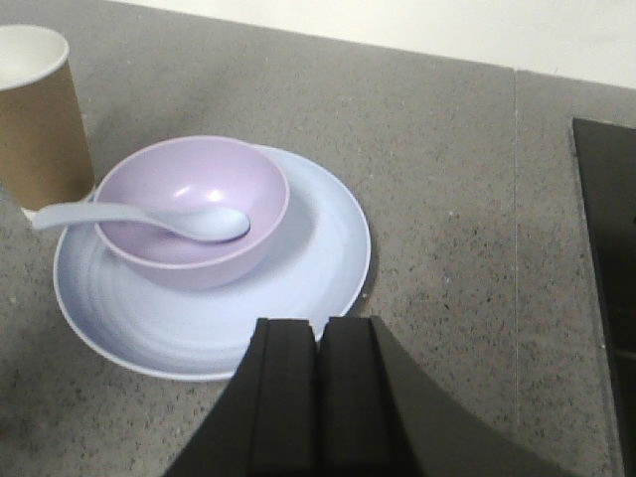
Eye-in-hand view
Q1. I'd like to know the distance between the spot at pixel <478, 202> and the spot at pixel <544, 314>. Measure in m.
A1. 0.121 m

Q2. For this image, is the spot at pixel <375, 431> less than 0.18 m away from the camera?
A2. yes

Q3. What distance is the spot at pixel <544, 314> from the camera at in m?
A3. 0.361 m

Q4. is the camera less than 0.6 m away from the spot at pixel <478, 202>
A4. yes

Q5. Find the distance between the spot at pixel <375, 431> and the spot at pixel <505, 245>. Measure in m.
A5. 0.359 m

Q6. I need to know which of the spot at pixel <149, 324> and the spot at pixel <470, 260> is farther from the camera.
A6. the spot at pixel <470, 260>

